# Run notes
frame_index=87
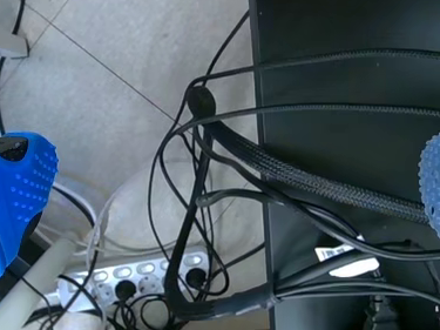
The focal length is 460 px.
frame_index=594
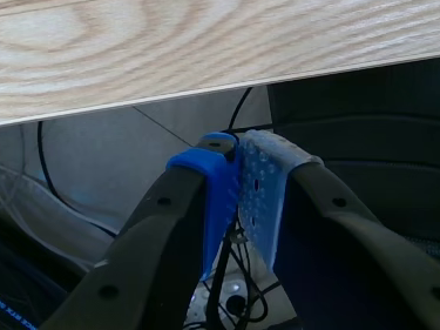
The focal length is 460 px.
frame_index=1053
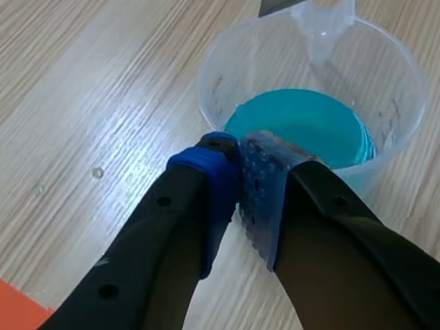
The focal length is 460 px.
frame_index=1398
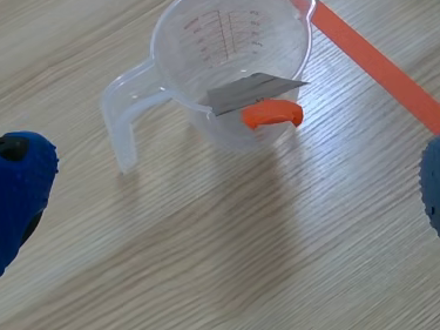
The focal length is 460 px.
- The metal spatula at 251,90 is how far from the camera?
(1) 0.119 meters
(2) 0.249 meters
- (2) 0.249 meters
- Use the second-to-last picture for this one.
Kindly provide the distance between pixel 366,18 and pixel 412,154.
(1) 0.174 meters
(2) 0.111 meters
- (2) 0.111 meters
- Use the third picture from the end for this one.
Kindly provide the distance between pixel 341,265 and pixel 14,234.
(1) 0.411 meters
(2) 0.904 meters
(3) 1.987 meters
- (2) 0.904 meters
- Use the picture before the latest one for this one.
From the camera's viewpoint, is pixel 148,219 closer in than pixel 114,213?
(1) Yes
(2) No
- (1) Yes
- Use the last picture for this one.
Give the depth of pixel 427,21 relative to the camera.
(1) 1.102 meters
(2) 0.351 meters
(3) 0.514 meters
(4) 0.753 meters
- (2) 0.351 meters
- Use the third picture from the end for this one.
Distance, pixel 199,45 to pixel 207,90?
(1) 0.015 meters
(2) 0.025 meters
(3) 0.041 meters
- (1) 0.015 meters
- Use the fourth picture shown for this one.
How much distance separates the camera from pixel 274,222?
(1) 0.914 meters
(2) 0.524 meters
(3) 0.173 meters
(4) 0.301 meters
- (4) 0.301 meters
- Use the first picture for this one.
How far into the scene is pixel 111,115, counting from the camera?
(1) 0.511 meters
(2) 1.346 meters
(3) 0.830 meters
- (3) 0.830 meters
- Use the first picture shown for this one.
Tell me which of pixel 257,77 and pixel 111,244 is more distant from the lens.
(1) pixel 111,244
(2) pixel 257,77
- (1) pixel 111,244
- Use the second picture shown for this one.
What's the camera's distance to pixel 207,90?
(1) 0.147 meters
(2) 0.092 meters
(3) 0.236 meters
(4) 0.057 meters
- (1) 0.147 meters
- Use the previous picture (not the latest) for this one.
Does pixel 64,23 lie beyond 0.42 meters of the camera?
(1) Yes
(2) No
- (2) No
